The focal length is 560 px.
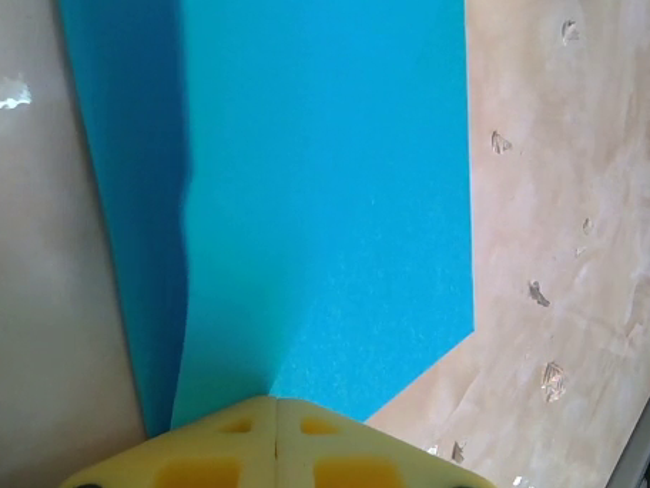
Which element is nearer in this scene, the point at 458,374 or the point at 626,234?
the point at 458,374

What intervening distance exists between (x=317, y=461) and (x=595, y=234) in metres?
0.181

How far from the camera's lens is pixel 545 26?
161 millimetres

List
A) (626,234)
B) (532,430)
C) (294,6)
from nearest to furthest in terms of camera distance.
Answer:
1. (294,6)
2. (532,430)
3. (626,234)

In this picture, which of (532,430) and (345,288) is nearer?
(345,288)

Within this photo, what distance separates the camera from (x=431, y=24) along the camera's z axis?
0.380 ft

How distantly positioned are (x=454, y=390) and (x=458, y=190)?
5.2 cm

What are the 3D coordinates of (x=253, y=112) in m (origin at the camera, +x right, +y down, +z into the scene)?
(-0.011, -0.020, 0.083)

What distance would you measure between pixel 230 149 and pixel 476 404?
114mm

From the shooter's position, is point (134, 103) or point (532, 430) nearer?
point (134, 103)

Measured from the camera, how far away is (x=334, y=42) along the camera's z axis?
0.310ft

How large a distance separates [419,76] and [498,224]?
0.185ft

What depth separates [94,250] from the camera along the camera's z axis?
0.069 metres

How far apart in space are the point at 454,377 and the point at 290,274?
72mm

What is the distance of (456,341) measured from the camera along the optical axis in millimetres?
147

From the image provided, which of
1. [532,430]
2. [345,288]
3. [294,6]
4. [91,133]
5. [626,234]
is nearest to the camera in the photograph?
[91,133]

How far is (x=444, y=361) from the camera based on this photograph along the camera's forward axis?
0.143 metres

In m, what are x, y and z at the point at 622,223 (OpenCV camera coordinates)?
(0.123, -0.009, 0.245)

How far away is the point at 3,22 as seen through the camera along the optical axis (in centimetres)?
5.7

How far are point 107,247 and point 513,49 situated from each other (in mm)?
121

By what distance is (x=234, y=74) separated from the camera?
0.259 feet

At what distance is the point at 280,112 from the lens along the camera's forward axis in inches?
3.43

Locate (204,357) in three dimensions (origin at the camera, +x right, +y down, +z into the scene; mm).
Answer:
(-18, 17, 83)
